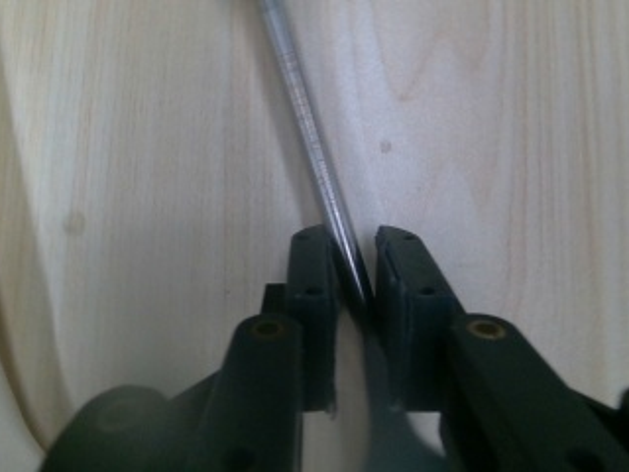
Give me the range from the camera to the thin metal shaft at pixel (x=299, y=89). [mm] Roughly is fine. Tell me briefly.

About 118 mm from the camera.

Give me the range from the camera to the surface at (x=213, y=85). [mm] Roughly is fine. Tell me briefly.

About 118 mm from the camera.

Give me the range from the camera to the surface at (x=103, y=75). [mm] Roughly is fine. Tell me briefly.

About 117 mm from the camera.

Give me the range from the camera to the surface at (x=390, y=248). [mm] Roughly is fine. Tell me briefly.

About 87 mm from the camera.

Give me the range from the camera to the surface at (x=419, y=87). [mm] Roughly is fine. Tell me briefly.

About 120 mm from the camera.

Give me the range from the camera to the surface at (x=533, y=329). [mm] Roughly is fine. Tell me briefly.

About 115 mm from the camera.

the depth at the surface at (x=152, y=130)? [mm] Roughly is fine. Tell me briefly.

About 116 mm from the camera.

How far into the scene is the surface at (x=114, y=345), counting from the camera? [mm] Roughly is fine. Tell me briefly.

The camera is 110 mm from the surface at (x=114, y=345).

